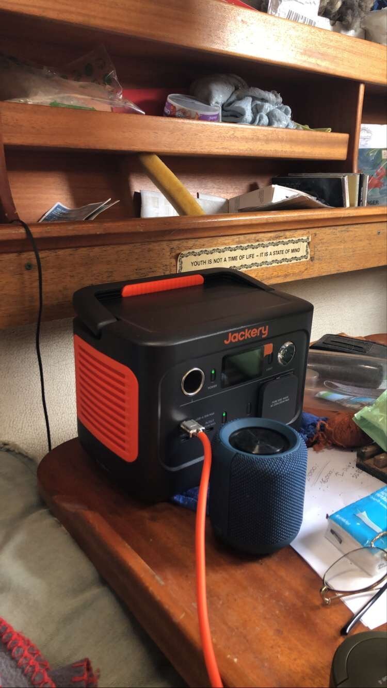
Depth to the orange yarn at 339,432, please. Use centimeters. About 74.2 centimeters.
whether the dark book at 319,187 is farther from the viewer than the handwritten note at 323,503 Yes.
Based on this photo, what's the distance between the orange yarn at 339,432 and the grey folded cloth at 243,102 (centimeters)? About 47.7 centimeters.
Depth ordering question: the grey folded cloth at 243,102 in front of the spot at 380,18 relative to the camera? Yes.
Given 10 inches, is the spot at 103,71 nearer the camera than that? No.
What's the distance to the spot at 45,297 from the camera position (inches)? About 31.0 inches.
